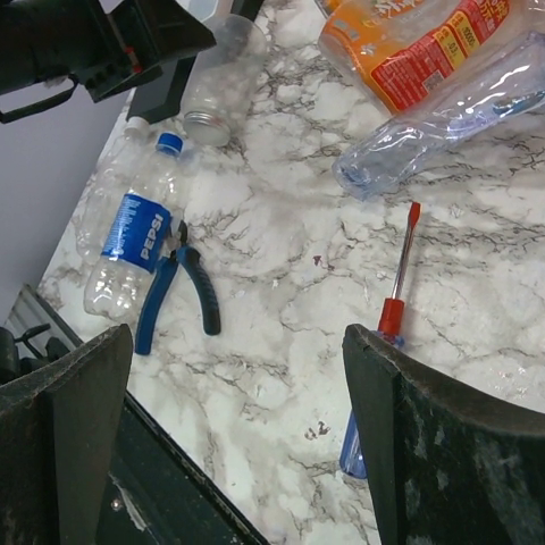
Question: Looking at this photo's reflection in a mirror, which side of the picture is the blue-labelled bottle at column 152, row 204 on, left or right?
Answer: right

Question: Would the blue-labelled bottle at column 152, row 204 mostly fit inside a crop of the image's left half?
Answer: yes

